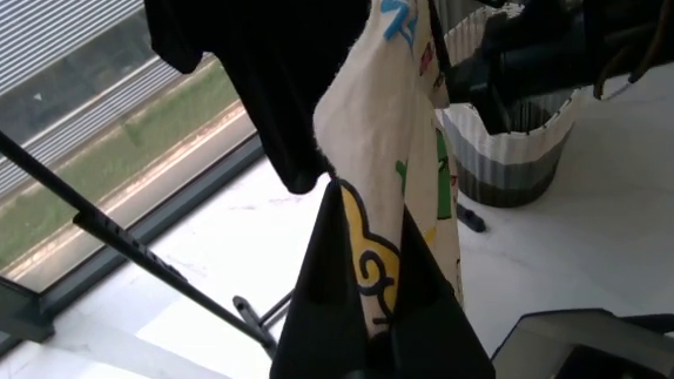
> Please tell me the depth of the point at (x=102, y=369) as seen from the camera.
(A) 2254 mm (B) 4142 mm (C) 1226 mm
(C)
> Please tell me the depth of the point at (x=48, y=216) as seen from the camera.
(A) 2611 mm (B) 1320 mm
(B)
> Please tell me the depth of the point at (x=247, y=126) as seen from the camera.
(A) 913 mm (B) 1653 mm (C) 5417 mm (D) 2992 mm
(B)
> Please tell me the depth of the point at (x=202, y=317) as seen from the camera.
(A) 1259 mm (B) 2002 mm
(A)
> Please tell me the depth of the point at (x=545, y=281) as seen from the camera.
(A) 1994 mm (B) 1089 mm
(B)
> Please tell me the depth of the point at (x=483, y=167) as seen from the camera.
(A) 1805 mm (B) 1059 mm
(B)
